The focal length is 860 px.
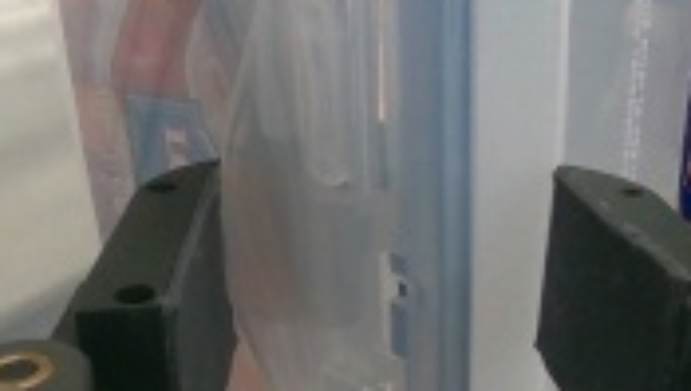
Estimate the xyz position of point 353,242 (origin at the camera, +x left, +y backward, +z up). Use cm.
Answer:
(-0.1, -11.4, -0.6)

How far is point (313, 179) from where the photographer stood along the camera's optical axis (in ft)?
0.376

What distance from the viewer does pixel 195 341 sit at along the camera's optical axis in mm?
88

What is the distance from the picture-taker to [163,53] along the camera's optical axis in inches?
5.25

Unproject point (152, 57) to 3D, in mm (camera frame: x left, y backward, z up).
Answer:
(30, -136, 21)

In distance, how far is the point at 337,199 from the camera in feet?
0.370

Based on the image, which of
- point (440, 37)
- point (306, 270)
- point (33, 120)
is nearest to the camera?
point (440, 37)

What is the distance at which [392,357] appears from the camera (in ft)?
0.386

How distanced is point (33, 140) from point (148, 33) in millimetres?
242

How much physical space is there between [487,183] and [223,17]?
0.043m

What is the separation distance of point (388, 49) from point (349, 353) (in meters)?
0.045

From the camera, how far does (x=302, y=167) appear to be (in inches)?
4.53

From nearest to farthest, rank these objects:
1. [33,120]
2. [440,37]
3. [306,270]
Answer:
1. [440,37]
2. [306,270]
3. [33,120]

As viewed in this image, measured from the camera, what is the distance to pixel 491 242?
0.116m

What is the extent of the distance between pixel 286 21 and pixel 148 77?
0.039m

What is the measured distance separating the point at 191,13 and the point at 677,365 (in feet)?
0.268

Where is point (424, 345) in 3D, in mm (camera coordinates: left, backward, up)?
(-10, -113, -20)

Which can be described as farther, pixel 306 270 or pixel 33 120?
pixel 33 120

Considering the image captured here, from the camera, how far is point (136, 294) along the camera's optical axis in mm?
83

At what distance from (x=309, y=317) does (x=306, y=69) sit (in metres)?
0.039

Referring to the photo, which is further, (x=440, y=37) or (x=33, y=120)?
(x=33, y=120)

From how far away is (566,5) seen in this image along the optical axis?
0.127 m
